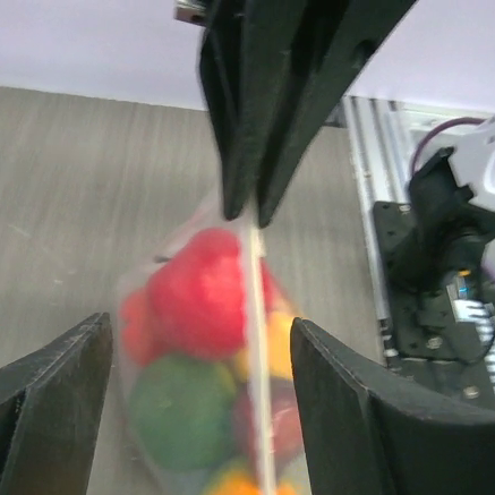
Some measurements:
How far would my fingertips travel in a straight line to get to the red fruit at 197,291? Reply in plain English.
I'd put it at 97 mm.

